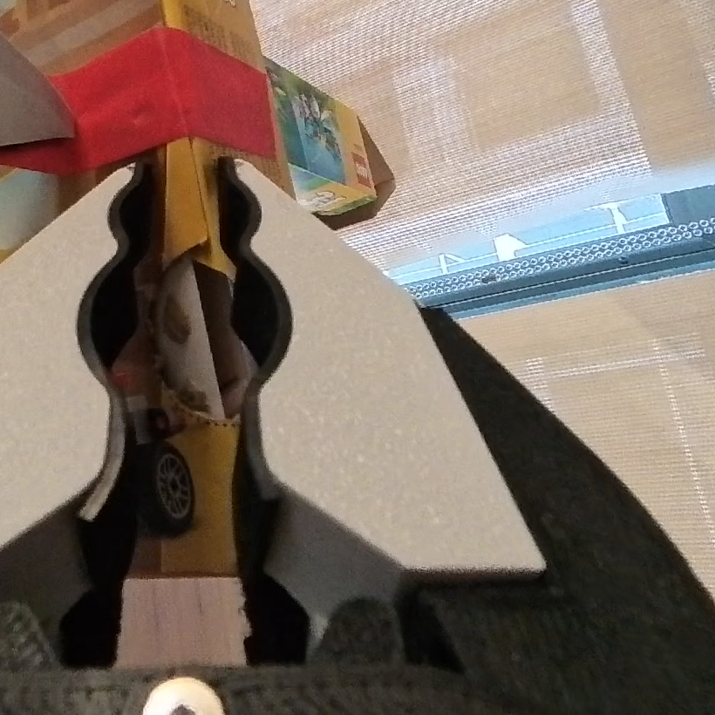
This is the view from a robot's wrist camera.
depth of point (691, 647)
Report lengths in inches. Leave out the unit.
2.8

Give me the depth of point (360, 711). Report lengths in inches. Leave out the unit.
2.3

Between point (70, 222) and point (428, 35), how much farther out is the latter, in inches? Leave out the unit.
21.3

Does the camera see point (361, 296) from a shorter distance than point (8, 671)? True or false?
False

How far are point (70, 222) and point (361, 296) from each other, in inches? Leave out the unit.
1.9

